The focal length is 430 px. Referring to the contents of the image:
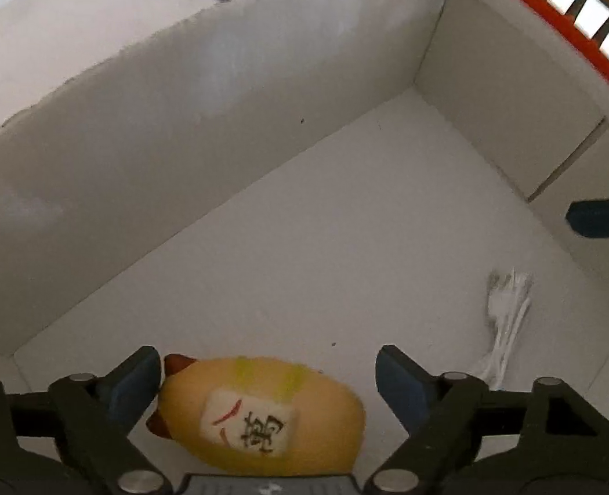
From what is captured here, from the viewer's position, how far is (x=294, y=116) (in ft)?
0.626

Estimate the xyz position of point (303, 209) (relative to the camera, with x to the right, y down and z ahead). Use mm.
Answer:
(-1, -19, 212)

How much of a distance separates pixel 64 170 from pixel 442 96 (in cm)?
20.5

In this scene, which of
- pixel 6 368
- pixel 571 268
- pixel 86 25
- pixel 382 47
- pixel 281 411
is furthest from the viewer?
pixel 86 25

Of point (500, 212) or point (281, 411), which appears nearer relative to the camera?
point (281, 411)

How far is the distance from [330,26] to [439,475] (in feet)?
0.509

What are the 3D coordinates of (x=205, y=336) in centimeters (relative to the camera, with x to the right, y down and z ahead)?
(-4.3, 3.9, 18.3)

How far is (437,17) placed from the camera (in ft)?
0.649

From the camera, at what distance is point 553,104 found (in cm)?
17.6

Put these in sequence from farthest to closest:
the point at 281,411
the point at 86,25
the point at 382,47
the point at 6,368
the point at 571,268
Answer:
the point at 86,25 → the point at 571,268 → the point at 382,47 → the point at 6,368 → the point at 281,411

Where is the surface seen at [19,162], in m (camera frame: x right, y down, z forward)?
(-0.080, -0.024, 0.101)

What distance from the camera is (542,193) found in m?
0.214

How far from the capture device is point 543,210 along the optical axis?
220 mm

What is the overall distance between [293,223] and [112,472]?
15.9 centimetres

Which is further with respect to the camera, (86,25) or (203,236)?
(86,25)

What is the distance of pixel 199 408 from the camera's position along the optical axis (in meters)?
0.127

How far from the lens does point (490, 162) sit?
0.774ft

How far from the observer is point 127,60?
4.17 inches

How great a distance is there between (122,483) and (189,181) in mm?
135

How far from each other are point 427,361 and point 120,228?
0.145 meters

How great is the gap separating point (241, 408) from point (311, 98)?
0.134m

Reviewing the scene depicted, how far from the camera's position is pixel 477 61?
0.199 metres

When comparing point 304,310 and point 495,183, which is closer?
point 304,310
